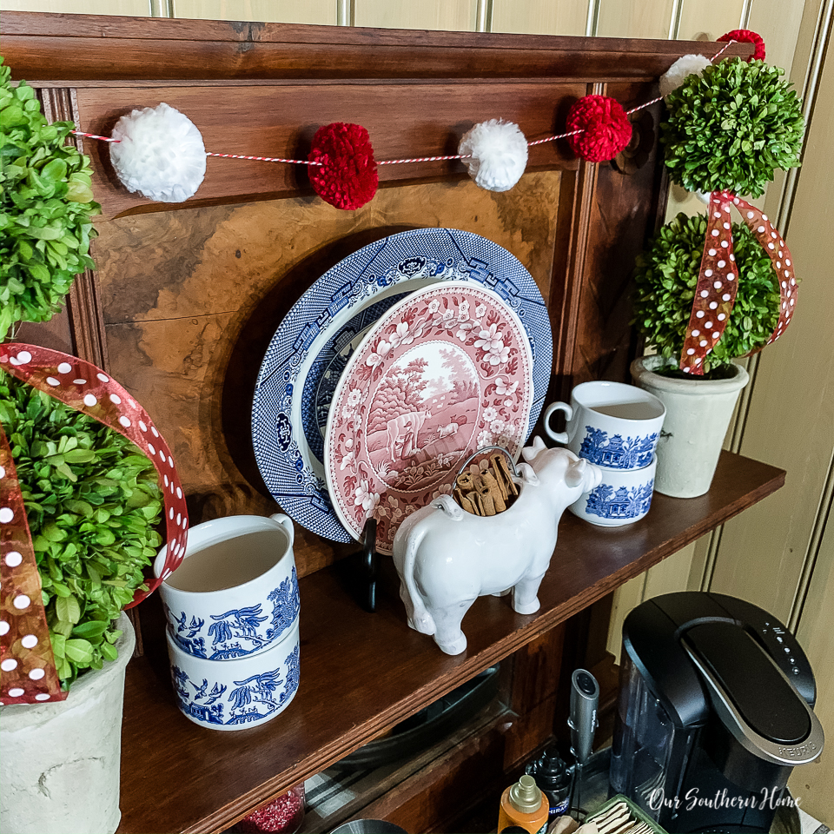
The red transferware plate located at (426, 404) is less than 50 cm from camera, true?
no
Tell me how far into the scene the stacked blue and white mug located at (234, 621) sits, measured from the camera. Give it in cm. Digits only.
92
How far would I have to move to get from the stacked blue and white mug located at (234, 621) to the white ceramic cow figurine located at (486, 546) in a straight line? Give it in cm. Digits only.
22
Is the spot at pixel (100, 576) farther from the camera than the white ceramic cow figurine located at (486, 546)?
no
